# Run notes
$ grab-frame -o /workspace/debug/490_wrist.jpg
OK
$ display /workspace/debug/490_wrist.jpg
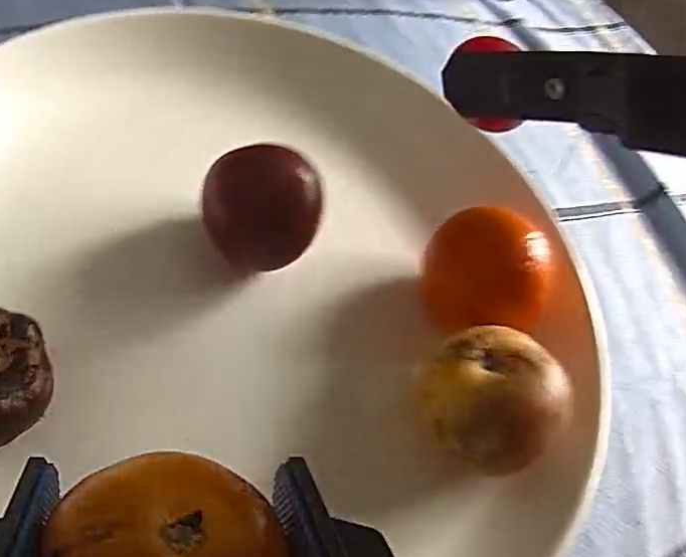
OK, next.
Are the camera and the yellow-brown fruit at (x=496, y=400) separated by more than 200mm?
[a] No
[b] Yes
[a] No
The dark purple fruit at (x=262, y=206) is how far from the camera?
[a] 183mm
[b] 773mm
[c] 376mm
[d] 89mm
[a] 183mm
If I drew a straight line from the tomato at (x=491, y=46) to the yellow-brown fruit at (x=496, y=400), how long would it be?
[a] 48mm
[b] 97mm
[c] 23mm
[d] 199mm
[b] 97mm
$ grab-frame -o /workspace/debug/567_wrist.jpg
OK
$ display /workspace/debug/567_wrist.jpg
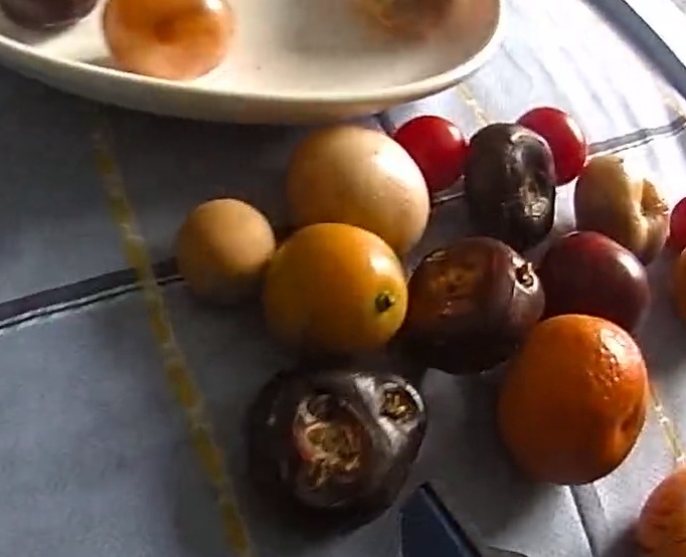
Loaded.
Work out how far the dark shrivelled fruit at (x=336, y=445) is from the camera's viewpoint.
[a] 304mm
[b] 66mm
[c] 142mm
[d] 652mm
[c] 142mm
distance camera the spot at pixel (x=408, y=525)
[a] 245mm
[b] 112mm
[b] 112mm
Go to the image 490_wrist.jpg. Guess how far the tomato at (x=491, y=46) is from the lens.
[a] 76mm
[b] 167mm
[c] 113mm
[b] 167mm
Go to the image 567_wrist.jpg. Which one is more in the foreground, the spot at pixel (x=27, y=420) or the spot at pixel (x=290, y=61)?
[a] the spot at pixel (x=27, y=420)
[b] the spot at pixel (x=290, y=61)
[a] the spot at pixel (x=27, y=420)
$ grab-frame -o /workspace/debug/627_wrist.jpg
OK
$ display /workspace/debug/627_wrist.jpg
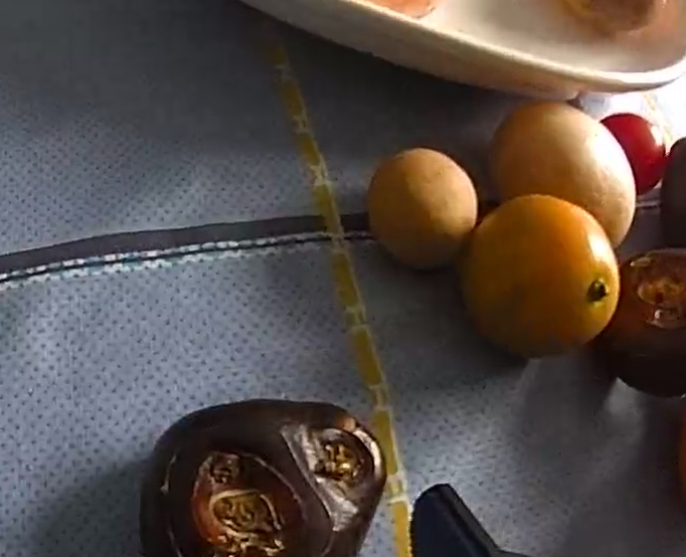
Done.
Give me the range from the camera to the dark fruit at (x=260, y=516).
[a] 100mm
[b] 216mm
[a] 100mm
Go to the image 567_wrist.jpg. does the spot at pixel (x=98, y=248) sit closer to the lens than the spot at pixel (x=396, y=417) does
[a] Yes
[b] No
[b] No
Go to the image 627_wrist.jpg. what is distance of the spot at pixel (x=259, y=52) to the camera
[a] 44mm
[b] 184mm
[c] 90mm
[b] 184mm
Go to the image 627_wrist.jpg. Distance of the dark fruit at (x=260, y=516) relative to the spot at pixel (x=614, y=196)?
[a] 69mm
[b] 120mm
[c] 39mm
[b] 120mm
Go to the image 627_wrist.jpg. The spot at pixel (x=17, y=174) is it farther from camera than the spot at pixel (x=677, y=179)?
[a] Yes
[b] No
[b] No
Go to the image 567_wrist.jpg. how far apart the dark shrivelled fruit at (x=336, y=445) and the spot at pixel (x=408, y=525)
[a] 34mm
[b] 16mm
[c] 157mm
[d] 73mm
[a] 34mm
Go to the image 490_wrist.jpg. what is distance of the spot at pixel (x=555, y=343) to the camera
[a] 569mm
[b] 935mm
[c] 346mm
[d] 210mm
[d] 210mm
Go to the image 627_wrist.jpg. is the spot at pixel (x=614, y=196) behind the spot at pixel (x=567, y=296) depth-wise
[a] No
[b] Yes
[b] Yes
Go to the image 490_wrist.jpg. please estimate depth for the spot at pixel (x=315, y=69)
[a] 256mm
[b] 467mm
[a] 256mm
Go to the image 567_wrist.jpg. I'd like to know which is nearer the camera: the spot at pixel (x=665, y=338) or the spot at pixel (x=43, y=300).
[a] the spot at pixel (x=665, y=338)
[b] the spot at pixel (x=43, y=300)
[b] the spot at pixel (x=43, y=300)
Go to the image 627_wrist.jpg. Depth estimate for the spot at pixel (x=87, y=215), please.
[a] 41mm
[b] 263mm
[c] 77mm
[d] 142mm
[d] 142mm
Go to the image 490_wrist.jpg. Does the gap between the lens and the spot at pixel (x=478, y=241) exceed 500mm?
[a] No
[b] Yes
[a] No
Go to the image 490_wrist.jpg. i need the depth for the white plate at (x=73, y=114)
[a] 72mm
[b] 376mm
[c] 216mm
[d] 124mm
[c] 216mm
